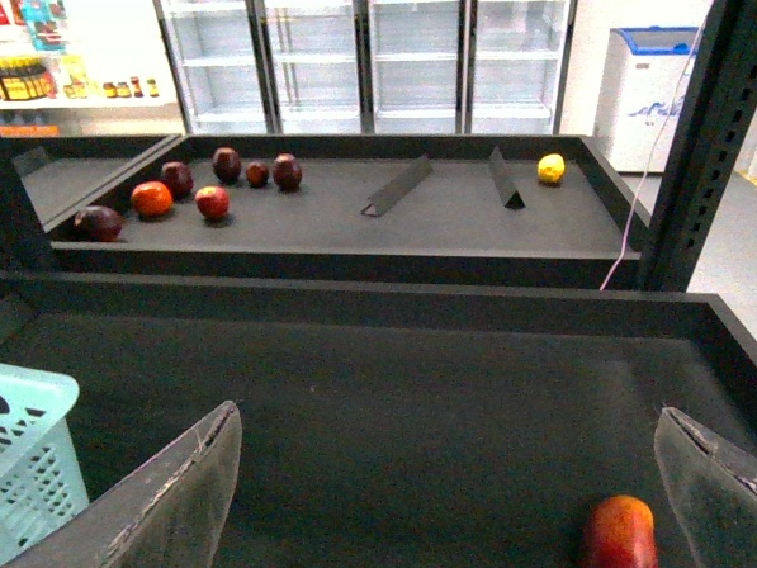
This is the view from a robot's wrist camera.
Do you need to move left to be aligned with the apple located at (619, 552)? nope
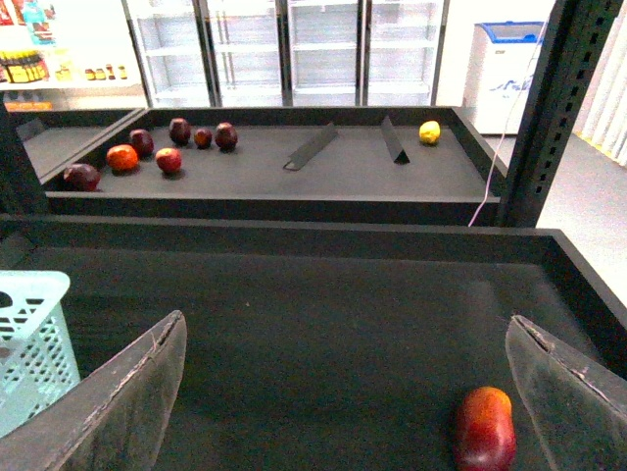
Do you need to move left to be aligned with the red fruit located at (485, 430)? nope
